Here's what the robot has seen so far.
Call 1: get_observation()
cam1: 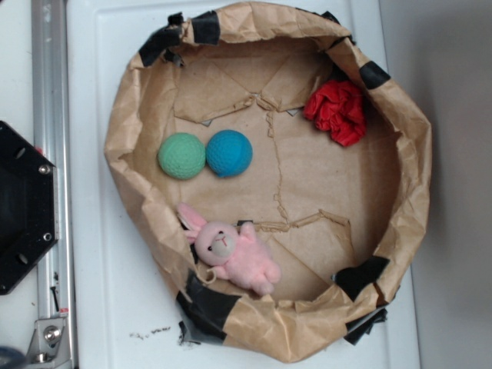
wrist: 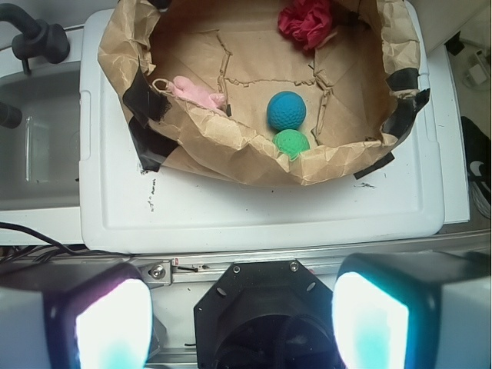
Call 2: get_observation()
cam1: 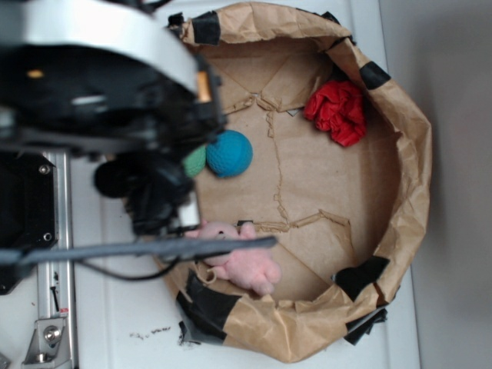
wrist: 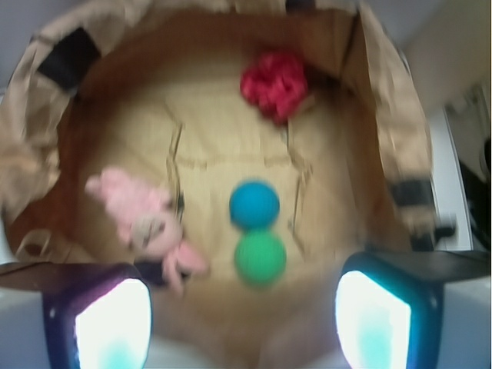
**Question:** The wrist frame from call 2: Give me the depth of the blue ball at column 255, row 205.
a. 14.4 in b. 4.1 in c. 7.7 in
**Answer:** c.

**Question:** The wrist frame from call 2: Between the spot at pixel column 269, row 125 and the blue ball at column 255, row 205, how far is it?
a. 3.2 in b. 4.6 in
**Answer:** a.

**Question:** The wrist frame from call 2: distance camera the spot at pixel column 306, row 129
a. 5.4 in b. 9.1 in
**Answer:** b.

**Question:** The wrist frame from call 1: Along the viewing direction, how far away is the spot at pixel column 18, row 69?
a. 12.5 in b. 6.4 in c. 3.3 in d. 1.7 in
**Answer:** a.

